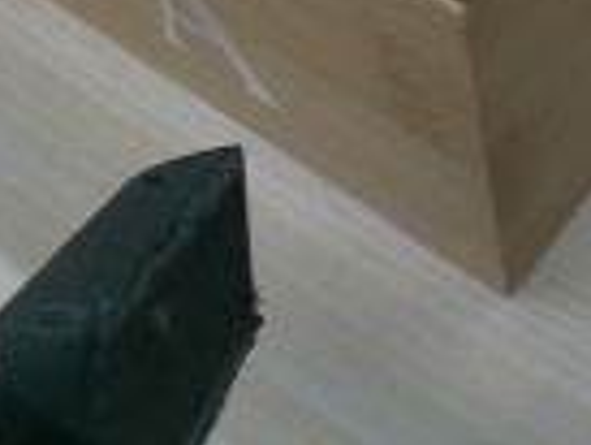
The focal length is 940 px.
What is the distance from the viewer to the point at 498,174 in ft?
0.429

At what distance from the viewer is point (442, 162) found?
0.448ft

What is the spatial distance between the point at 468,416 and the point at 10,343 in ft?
0.326

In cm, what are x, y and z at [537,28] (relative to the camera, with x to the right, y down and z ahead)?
(3.1, -2.5, 11.6)

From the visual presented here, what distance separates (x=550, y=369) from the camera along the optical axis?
0.154 m

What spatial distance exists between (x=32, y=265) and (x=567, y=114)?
4.23 inches

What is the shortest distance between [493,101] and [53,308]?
0.215ft

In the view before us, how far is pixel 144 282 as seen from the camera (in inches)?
3.01

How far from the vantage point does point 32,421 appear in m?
0.072

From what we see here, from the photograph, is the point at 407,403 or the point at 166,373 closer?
the point at 166,373

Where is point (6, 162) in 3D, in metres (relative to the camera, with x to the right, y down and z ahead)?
(-0.058, -0.013, 0.207)

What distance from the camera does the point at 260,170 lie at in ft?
0.621

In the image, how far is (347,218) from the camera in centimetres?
17.9

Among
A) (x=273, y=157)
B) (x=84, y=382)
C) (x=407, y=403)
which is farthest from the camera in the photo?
(x=273, y=157)

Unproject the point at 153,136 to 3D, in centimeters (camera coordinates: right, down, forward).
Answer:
(-2.8, -1.8, 20.1)

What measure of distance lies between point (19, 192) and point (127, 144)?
0.075 feet

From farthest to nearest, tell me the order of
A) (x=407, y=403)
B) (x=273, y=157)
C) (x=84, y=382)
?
1. (x=273, y=157)
2. (x=407, y=403)
3. (x=84, y=382)

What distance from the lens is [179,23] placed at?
0.576 ft

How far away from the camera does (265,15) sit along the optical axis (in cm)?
14.2

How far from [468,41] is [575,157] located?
2.17 inches

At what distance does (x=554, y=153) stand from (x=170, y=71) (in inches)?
3.55

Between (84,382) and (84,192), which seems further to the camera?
(84,192)
